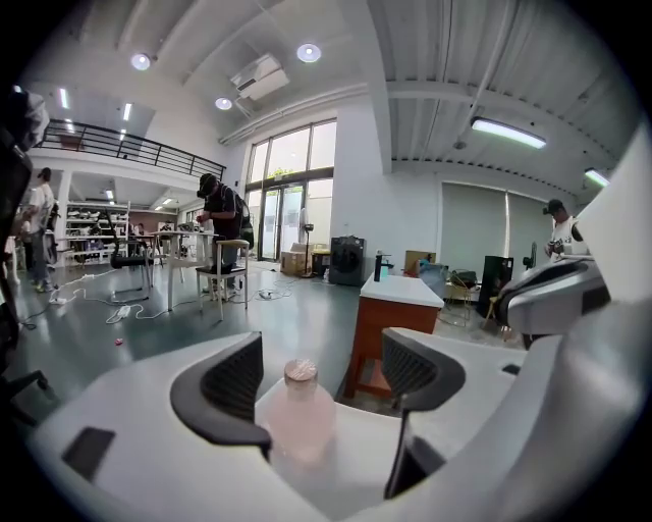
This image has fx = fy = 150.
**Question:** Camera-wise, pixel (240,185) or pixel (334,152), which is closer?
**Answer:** pixel (334,152)

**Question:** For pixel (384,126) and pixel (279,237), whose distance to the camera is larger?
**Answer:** pixel (279,237)

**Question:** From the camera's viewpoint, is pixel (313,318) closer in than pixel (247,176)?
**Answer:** yes

